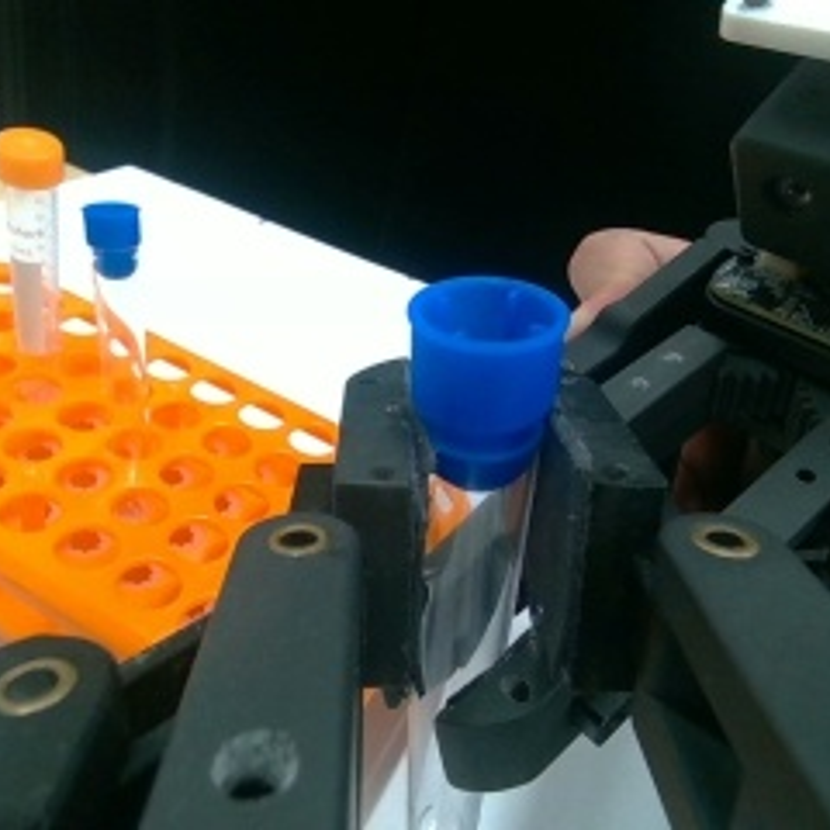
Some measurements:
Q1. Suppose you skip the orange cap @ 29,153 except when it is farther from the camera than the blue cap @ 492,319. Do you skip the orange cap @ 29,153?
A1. no

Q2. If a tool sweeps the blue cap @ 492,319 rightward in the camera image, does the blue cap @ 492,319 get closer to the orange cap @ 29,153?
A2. no

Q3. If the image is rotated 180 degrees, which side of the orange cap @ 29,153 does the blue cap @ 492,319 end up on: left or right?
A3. left

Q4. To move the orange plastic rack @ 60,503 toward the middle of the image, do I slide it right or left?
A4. right

